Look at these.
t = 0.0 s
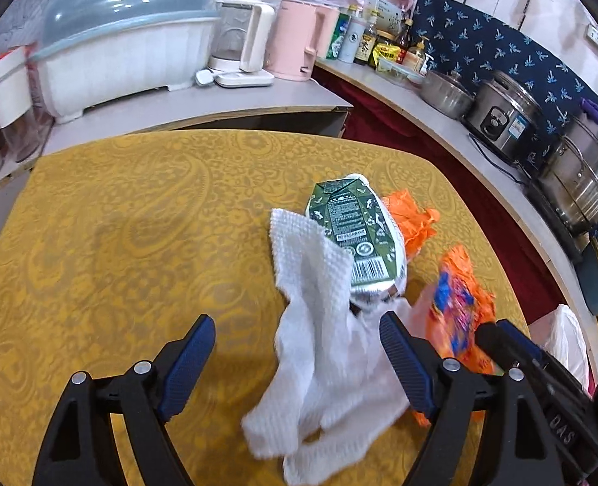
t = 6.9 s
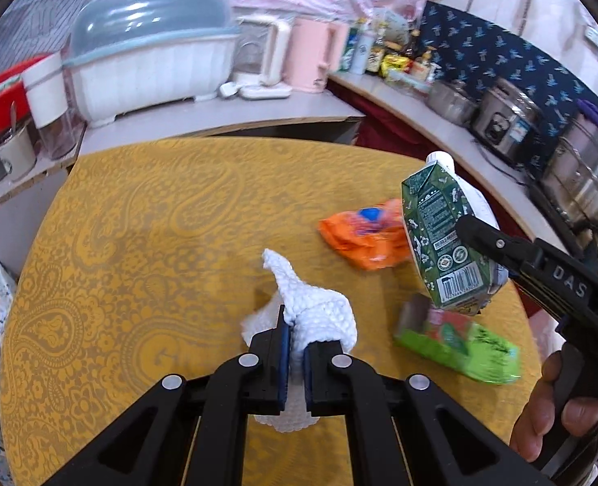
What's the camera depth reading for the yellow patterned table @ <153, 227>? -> approximately 0.228 m
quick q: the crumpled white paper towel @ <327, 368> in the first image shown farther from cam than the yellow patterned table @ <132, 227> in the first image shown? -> no
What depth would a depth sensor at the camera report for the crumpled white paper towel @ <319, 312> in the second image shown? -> approximately 0.113 m
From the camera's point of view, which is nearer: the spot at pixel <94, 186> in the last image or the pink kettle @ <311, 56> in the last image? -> the spot at pixel <94, 186> in the last image
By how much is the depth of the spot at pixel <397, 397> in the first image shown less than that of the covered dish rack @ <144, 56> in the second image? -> 0.198 m
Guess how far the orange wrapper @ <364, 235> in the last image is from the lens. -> approximately 0.246 m
